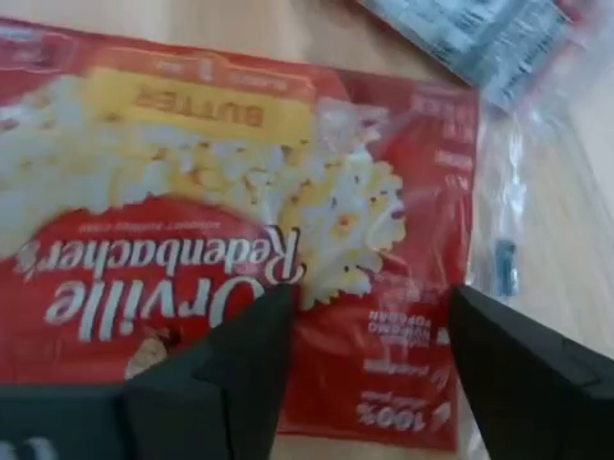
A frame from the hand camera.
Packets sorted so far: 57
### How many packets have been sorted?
So far, 57 packets have been sorted.

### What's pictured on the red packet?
Pale yellow popcorn pieces.

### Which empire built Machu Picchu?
The Inca Empire.

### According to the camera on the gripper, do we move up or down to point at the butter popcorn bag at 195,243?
Up

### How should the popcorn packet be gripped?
Gently, by an edge, without crushing it.

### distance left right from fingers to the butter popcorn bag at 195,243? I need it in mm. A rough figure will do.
Left by 44 mm

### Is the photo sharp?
No, it's rather blurry, especially towards the edges.

